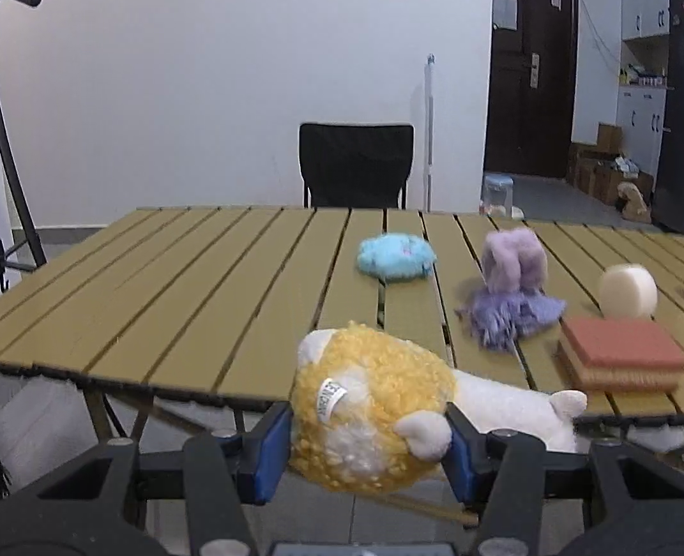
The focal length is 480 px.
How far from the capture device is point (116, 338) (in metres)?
0.402

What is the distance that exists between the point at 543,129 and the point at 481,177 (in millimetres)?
2482

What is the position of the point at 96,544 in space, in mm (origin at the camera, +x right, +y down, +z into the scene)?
(-36, 38, 55)

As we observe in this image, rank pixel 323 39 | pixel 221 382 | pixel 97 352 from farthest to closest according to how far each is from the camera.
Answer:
pixel 323 39
pixel 97 352
pixel 221 382

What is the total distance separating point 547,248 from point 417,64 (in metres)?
1.392

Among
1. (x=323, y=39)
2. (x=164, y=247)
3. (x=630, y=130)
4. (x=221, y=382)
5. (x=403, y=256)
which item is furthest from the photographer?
(x=630, y=130)

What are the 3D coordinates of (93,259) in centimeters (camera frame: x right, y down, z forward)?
(-34.5, -2.8, 59.8)

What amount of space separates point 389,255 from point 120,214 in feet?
6.523

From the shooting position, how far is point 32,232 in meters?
0.688

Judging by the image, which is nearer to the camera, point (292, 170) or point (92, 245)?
point (92, 245)

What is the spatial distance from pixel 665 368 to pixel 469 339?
0.171 meters

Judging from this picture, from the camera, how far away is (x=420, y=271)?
52.8 cm

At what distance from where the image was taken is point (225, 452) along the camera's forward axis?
10.0 centimetres

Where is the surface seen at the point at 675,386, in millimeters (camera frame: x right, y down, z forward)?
(266, 85, 306)

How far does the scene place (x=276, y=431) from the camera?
119 mm

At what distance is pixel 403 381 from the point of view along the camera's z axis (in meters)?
0.140

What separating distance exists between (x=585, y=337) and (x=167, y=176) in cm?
203.1

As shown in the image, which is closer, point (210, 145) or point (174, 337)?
point (174, 337)

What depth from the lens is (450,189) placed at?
1939mm

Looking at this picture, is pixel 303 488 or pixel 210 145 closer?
pixel 303 488

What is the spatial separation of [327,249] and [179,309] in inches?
9.01

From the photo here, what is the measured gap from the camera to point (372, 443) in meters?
0.130

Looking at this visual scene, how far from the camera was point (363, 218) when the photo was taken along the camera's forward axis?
766 mm
